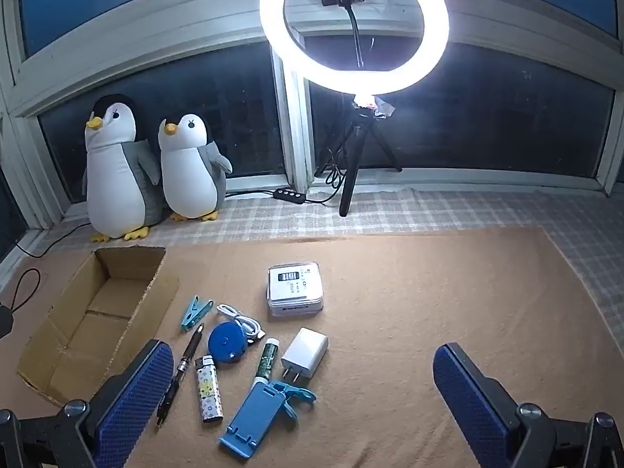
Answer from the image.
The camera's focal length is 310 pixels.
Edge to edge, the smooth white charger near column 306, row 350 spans 1.5 in.
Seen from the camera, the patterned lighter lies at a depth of 12.7 in.
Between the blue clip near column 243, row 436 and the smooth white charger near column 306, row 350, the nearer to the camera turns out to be the blue clip.
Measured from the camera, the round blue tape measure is 13.6 in away.
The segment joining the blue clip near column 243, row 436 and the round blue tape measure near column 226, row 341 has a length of 4.6 in.
